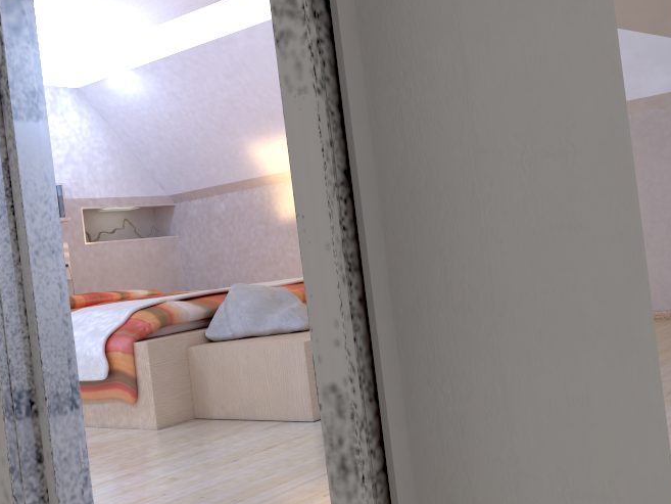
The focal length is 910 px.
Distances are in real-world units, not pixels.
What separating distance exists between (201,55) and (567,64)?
5.39 meters

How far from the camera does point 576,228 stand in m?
1.33

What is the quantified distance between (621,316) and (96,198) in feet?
21.1

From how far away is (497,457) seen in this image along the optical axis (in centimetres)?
143

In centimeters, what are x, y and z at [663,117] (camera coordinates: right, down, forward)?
(191, -79, 541)

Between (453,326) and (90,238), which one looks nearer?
(453,326)

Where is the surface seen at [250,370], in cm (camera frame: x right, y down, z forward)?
(-34, 47, 359)

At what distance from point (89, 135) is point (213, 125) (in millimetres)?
1101

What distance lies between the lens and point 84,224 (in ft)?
24.6

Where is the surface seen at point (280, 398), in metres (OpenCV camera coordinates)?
(-0.21, 0.57, 3.51)

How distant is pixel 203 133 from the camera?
7071 mm

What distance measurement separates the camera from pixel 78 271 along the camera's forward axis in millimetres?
7036

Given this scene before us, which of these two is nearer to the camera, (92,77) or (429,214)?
(429,214)

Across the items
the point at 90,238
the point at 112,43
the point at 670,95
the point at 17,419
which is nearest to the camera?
the point at 17,419

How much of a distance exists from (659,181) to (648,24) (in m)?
0.95

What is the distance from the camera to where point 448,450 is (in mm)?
1483

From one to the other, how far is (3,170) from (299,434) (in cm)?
158

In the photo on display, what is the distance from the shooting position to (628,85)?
17.6 ft

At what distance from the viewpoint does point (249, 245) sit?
7.44m

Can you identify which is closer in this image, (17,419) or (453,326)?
(453,326)

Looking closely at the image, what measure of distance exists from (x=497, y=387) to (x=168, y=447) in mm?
2073

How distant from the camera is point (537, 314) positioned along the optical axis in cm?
138

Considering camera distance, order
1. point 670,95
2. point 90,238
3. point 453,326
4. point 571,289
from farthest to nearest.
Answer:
point 90,238 > point 670,95 > point 453,326 > point 571,289
